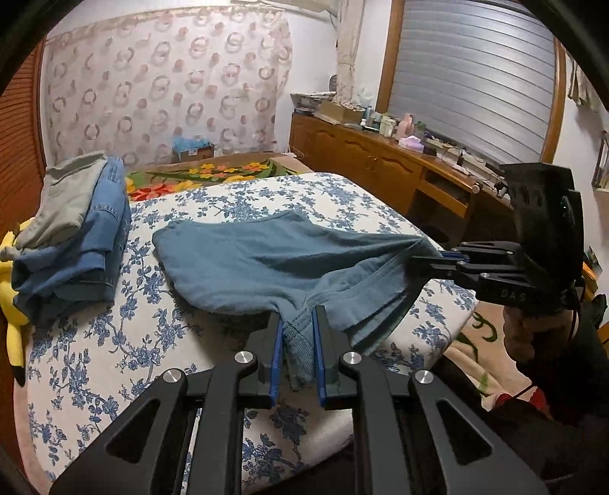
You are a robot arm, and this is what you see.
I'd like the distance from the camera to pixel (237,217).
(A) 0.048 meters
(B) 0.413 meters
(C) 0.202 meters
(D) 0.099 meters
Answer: (B) 0.413 meters
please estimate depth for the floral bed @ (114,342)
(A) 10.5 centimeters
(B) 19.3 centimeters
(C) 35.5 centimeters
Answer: (B) 19.3 centimeters
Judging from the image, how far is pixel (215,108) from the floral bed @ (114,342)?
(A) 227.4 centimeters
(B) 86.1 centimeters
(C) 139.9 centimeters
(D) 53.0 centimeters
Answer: (A) 227.4 centimeters
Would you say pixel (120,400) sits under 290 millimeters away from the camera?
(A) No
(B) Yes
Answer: (B) Yes
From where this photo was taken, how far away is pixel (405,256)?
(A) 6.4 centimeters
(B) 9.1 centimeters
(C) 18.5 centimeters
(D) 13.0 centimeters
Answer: (C) 18.5 centimeters
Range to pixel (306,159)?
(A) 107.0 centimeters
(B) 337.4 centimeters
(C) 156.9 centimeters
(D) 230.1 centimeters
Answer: (D) 230.1 centimeters
